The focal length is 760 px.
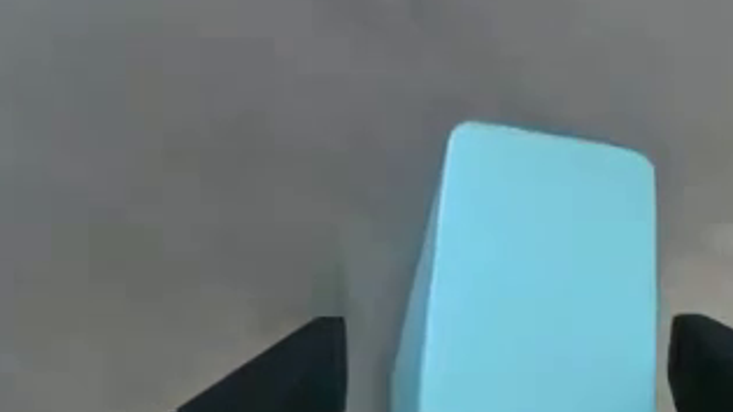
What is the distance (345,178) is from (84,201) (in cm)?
3.8

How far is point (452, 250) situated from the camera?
92 mm

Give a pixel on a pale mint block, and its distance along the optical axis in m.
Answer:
(529, 289), 0.090 m

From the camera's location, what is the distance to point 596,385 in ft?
0.29

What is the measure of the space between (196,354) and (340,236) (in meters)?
0.03

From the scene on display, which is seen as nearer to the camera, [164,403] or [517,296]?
[517,296]

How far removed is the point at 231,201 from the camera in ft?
0.38

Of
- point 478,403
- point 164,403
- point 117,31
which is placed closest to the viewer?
point 478,403

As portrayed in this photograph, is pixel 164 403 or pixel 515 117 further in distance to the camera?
pixel 164 403

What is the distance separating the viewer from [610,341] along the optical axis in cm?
8.9

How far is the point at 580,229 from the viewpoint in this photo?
93 millimetres

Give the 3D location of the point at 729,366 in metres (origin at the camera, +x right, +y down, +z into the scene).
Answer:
(0.042, 0.019, 0.083)

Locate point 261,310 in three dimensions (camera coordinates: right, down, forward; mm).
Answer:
(-16, 16, 122)

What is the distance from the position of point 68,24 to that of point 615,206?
7.6cm

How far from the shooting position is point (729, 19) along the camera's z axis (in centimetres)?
10.0

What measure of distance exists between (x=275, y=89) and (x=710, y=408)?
0.233ft

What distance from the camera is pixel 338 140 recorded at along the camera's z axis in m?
0.11

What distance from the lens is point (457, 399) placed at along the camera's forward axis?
0.09 m
